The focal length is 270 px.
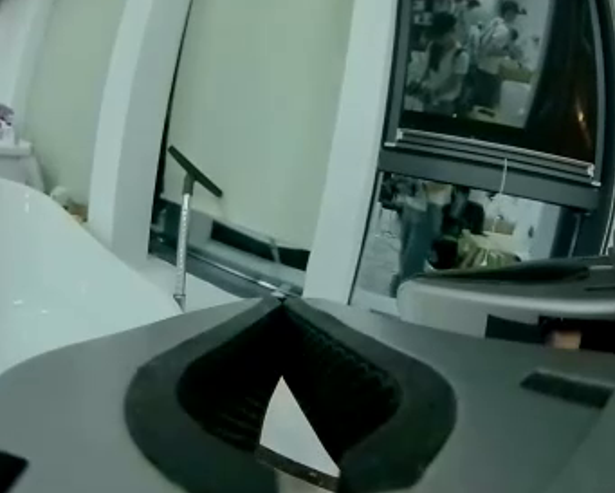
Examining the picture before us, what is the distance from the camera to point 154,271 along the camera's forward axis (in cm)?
117.2

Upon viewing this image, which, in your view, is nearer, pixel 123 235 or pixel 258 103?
pixel 258 103

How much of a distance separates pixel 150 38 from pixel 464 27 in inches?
48.16

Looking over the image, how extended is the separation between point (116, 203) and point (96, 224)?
188 mm

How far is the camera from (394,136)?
0.806m

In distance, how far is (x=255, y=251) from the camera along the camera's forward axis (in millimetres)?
1575

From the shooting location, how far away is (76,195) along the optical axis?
135.2 cm

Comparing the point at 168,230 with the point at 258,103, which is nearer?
the point at 258,103

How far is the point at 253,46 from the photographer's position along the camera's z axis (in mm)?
827

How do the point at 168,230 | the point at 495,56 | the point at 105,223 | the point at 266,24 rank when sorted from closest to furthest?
1. the point at 495,56
2. the point at 266,24
3. the point at 105,223
4. the point at 168,230

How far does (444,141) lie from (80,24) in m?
2.373

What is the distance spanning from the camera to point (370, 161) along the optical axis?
0.616 metres

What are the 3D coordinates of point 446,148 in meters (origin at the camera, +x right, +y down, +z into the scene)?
(0.441, -0.280, 0.773)

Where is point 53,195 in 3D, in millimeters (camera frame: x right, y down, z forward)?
(-1446, -193, 1170)

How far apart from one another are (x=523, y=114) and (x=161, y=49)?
1418 millimetres

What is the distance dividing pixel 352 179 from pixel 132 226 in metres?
1.012

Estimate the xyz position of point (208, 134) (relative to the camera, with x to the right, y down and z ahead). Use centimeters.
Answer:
(-40.2, -44.0, 98.3)

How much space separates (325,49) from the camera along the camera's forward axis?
75.0 cm

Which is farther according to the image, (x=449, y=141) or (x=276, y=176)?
(x=276, y=176)

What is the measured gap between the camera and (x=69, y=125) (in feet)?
4.164

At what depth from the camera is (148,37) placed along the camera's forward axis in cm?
77.4

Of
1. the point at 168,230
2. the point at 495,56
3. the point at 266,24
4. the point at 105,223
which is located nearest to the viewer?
the point at 495,56

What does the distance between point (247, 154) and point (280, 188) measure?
0.606 feet
